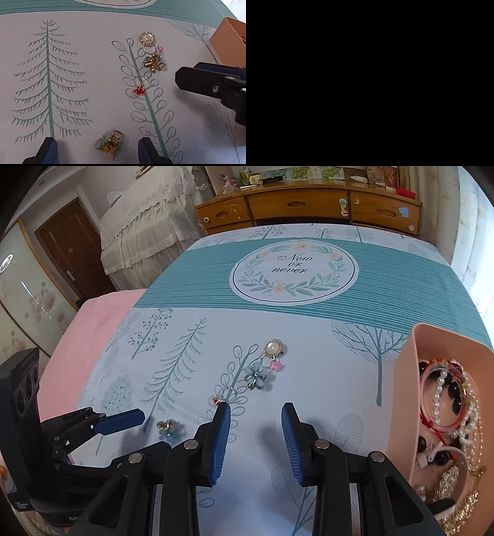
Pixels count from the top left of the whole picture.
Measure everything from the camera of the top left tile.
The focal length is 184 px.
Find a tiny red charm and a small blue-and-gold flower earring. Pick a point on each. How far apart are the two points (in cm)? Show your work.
Tiny red charm: at (139, 89), depth ≈ 16.2 cm
Small blue-and-gold flower earring: at (110, 141), depth ≈ 13.1 cm
Difference in the image plane ≈ 4.7 cm
Depth difference = 16.2 - 13.1 = 3.1 cm
Straight-line distance = √(difference in the image plane² + depth difference²) = √(4.7² + 3.1²) = 5.6 cm
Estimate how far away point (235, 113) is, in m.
0.17
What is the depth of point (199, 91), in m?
0.12
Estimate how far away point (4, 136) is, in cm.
12.2
